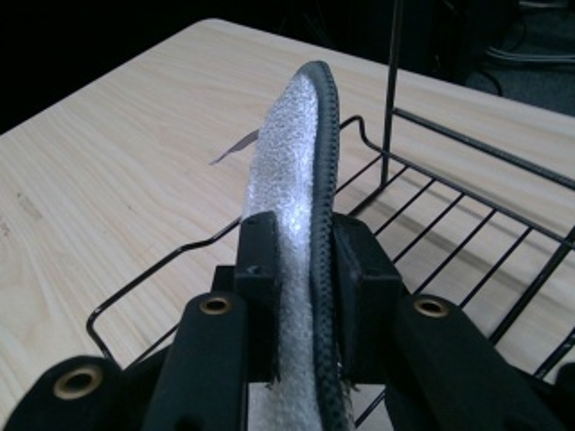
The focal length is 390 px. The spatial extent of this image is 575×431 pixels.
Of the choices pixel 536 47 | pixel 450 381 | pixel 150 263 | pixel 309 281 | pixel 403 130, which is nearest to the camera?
pixel 450 381

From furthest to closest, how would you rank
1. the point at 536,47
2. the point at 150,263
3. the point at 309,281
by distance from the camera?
the point at 536,47, the point at 150,263, the point at 309,281

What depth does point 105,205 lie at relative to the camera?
0.302m

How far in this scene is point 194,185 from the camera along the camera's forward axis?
0.302 metres

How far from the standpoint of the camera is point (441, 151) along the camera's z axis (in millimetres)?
289

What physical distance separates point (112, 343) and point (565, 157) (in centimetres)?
31.2

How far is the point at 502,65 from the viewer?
4.844ft

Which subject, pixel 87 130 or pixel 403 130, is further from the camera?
pixel 87 130

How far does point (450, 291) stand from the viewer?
0.218 meters

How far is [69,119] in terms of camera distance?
15.63 inches

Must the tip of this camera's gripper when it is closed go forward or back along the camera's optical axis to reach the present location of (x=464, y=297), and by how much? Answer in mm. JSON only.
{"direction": "forward", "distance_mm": 102}

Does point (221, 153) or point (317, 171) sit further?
point (221, 153)

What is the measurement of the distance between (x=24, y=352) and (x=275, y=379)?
221 millimetres

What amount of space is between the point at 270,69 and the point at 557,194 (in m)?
0.274

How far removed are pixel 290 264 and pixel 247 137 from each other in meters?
0.251

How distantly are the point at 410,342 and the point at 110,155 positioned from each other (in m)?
0.341

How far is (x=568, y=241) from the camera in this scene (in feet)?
0.625

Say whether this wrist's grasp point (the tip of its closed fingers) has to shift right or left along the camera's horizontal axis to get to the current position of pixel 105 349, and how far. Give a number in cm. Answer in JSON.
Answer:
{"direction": "left", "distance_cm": 10.8}

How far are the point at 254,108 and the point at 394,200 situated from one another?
16.4 cm

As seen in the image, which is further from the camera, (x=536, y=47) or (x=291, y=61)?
(x=536, y=47)

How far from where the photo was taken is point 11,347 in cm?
23.2

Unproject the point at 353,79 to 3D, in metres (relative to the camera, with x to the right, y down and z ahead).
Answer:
(0.060, -0.125, 0.365)

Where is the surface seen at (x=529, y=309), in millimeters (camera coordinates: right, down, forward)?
(123, 48, 206)

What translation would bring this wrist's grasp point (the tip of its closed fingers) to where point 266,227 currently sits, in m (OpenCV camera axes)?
(-0.006, -0.004, -0.017)

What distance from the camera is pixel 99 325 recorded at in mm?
233

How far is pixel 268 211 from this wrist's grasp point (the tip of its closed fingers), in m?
0.011

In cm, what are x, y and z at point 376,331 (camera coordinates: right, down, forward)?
(1.7, 2.2, 7.6)
